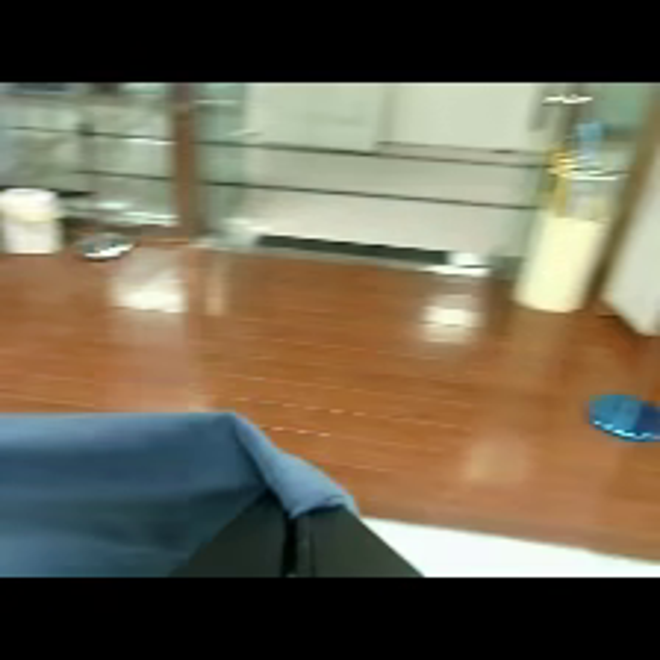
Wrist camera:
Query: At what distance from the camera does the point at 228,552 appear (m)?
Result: Somewhere near 0.144 meters.
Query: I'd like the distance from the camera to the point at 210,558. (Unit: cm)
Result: I'd say 14.1 centimeters.
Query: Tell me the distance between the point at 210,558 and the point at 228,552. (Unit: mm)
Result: My estimate is 4 millimeters.
